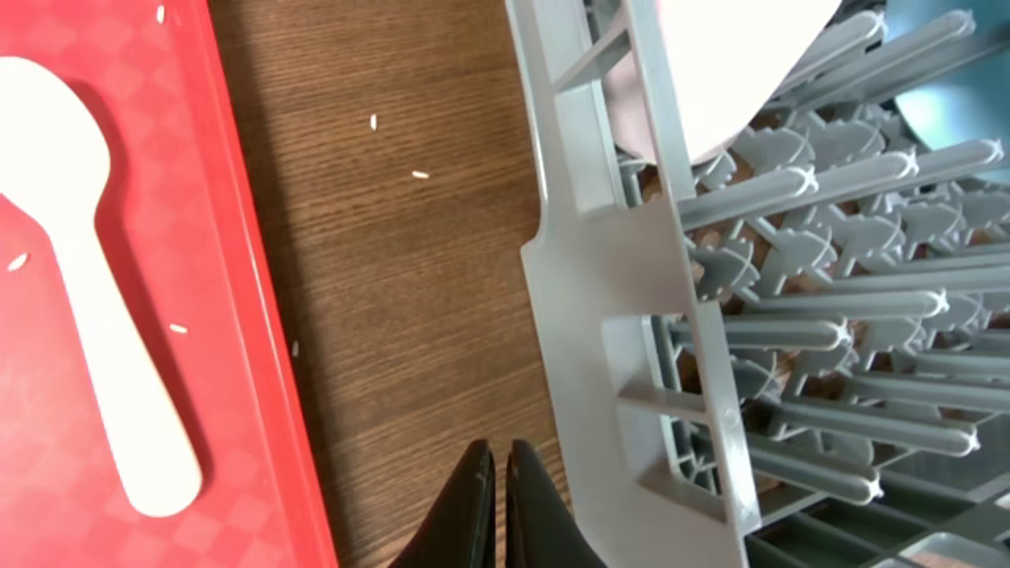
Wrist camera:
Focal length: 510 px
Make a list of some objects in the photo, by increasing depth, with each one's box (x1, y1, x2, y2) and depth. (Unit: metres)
1. white spoon: [0, 57, 202, 518], 0.171 m
2. red tray: [0, 0, 336, 568], 0.190 m
3. gray dish rack: [507, 0, 1010, 568], 0.259 m
4. light blue plate: [885, 0, 1010, 183], 0.263 m

